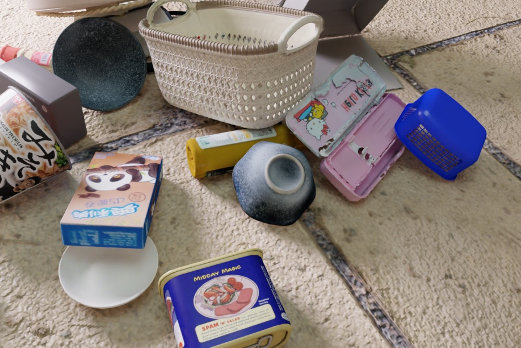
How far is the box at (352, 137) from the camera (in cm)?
73.1
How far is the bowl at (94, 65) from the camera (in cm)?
77.8
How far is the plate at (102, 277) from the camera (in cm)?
56.9
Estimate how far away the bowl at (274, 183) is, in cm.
64.2
